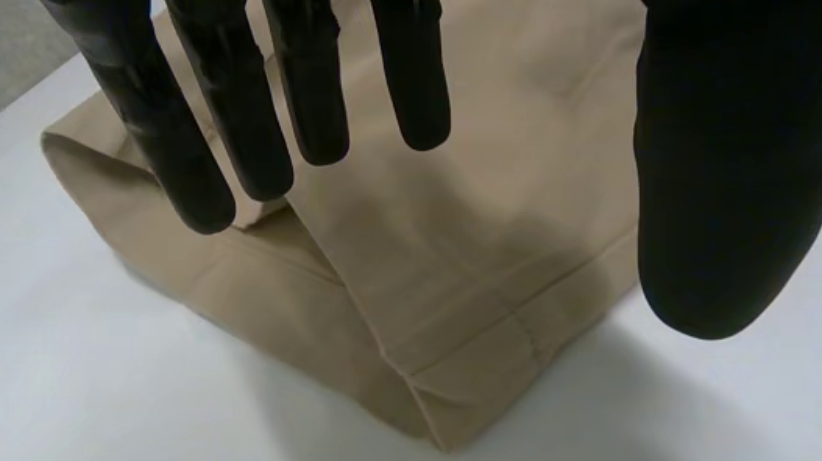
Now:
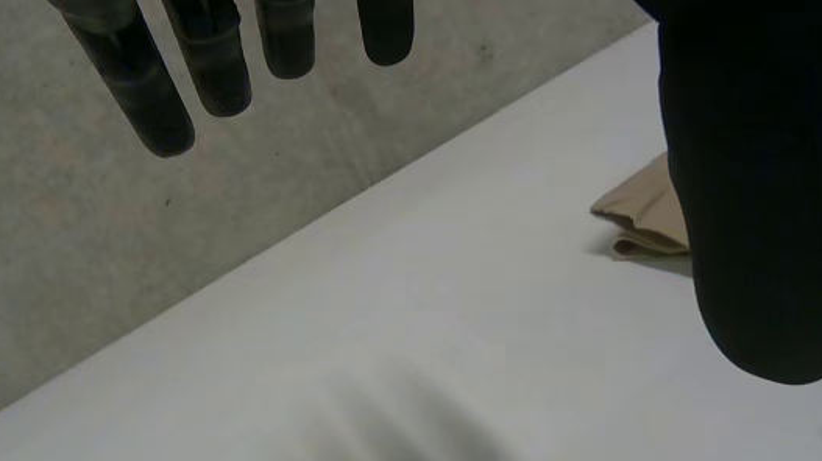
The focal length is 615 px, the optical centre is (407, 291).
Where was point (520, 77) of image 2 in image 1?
out of view
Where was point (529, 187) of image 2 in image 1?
out of view
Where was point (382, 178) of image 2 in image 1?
out of view
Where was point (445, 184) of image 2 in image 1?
out of view
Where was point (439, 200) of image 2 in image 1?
out of view
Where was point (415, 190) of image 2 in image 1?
out of view
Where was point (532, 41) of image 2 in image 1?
out of view
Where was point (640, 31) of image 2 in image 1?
out of view
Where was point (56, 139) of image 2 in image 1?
out of view
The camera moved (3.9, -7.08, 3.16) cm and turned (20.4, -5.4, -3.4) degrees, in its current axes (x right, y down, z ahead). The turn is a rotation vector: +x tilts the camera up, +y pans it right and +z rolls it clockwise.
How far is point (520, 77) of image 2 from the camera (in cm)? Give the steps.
In image 1: out of view, so can't triangulate
Depth by eye ≈ 79.0 cm
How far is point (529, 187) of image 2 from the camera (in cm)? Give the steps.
In image 1: out of view, so can't triangulate
Depth by eye ≈ 57.0 cm
